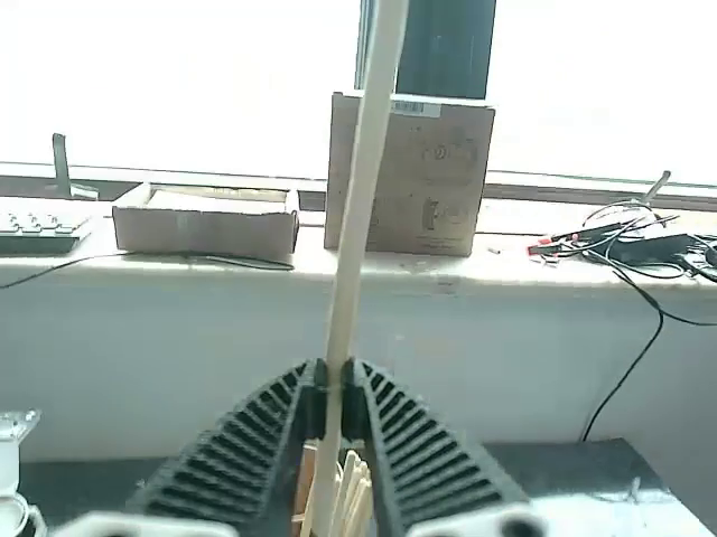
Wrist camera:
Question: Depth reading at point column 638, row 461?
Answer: Roughly 65.1 cm.

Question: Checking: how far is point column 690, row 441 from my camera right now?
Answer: Roughly 72.8 cm.

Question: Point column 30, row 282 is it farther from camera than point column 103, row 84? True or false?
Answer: False.

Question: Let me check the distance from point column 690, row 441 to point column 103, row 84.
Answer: Roughly 102.7 cm.

